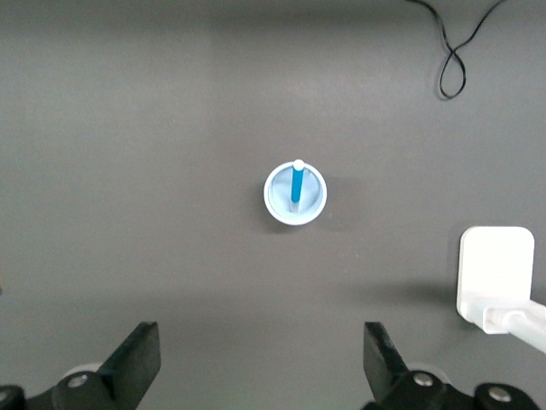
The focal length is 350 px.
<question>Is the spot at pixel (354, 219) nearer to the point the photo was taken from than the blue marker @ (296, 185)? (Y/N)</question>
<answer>N</answer>
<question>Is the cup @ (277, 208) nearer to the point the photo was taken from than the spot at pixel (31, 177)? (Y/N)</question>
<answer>Y</answer>
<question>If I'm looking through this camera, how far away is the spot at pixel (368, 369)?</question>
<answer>roughly 13.8 cm</answer>
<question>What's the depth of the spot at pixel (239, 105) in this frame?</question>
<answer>roughly 59.0 cm</answer>
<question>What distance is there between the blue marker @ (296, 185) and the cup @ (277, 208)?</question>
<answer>roughly 5.1 cm</answer>
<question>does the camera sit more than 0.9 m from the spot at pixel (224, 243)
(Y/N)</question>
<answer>N</answer>
